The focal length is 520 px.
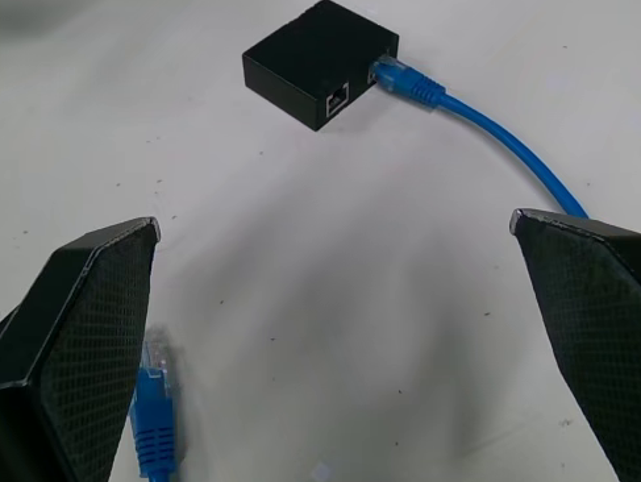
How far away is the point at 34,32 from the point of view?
24.8 centimetres

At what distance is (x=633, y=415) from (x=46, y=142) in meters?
0.219

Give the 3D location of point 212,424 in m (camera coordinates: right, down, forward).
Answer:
(-0.032, 0.054, 0.154)

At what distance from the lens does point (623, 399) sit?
75mm

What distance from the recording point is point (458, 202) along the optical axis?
19.0cm

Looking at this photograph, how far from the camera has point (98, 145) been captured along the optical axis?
0.208 meters

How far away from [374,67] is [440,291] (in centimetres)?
9.7

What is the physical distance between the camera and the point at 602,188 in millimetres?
190

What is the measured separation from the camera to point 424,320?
6.65 inches

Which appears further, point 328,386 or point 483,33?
point 483,33

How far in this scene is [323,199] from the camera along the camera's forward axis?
193 millimetres

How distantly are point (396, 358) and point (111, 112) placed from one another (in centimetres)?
15.7

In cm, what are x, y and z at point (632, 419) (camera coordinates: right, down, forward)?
(4.2, 2.4, 7.4)

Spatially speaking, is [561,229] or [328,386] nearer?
[561,229]

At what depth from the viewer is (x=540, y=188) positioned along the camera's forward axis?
0.191m

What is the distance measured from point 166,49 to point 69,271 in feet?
0.650

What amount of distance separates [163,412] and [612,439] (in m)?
0.117

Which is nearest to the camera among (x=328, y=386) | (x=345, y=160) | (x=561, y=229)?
(x=561, y=229)

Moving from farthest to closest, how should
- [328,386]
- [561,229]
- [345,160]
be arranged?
[345,160] → [328,386] → [561,229]

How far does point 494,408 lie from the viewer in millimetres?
155

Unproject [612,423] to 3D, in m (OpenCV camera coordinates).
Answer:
(0.042, 0.026, 0.078)
